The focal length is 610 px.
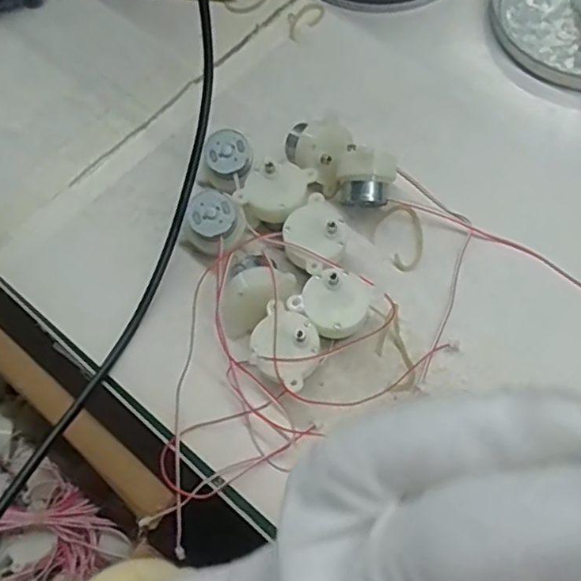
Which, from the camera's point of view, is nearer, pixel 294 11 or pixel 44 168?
pixel 44 168

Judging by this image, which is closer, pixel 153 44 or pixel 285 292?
pixel 285 292

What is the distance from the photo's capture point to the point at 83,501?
437mm

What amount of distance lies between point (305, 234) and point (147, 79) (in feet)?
0.541

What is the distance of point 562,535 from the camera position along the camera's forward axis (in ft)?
0.329

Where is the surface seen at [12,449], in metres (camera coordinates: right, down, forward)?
(-0.212, 0.122, 0.478)

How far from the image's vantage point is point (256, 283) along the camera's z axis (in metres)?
0.292

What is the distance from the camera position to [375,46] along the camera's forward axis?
39.4 cm

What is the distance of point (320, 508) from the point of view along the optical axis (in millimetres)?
134

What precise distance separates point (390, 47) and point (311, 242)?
6.42 inches

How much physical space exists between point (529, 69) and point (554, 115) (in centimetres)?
3.7

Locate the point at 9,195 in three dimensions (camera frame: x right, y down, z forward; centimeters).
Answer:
(-16.1, -5.4, 37.0)

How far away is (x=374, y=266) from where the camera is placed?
0.324m

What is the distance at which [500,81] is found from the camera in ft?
1.221

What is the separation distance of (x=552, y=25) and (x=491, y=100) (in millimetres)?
71

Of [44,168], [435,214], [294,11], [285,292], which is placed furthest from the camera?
[294,11]

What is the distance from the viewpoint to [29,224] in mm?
359

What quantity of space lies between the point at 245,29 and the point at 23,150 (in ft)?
0.516

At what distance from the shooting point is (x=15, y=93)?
40.2 centimetres

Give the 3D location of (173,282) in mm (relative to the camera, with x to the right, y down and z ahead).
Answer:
(-62, -4, 334)

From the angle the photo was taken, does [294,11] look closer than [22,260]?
No

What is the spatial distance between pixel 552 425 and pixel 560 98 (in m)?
0.306

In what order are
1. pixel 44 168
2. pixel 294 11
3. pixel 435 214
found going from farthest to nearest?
pixel 294 11 > pixel 44 168 > pixel 435 214
